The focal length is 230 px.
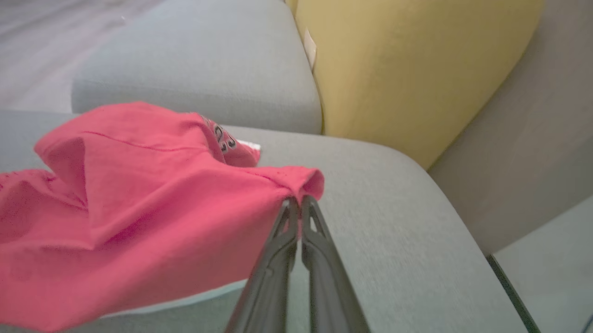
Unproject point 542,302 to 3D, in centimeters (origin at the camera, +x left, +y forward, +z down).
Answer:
(-65.6, 57.2, 31.4)

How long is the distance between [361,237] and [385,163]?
178 mm

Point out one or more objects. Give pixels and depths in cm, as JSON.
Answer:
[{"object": "red fabric", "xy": [139, 204], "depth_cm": 12.1}]

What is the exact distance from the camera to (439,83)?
0.433 metres

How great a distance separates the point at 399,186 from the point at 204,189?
0.314m

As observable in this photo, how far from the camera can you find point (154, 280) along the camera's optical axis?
114 millimetres

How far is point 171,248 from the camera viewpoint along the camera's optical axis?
0.367 ft

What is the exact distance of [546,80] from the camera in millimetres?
392

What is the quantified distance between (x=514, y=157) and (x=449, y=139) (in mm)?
136

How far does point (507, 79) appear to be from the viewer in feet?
1.501

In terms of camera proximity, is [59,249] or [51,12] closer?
[59,249]

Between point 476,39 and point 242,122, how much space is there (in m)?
0.465

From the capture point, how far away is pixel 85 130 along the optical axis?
135 millimetres

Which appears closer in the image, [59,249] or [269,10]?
[59,249]

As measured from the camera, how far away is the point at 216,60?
21.09 inches

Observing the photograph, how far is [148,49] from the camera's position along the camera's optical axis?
19.92 inches

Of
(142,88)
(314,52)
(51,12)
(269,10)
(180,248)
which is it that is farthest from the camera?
(51,12)

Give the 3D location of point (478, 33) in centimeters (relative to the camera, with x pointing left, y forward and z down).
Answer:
(-31.0, 37.2, -25.8)
